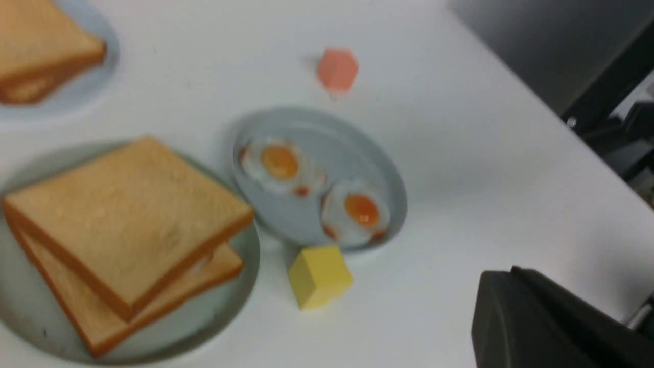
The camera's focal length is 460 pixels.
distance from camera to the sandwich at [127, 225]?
Its depth is about 30.3 centimeters.
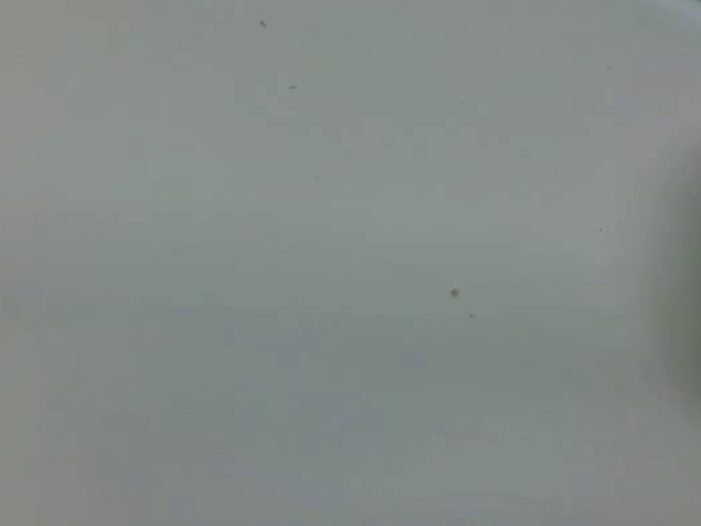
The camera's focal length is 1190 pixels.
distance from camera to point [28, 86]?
Its depth is about 32.2 centimeters.
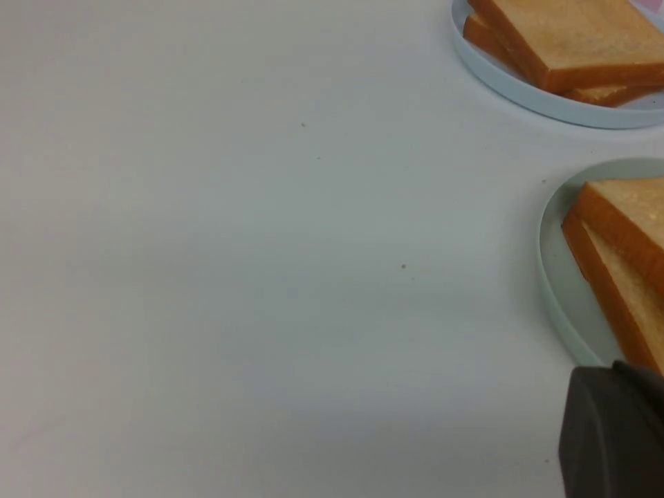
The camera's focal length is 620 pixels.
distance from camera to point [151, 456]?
Its depth is about 21.2 centimeters.
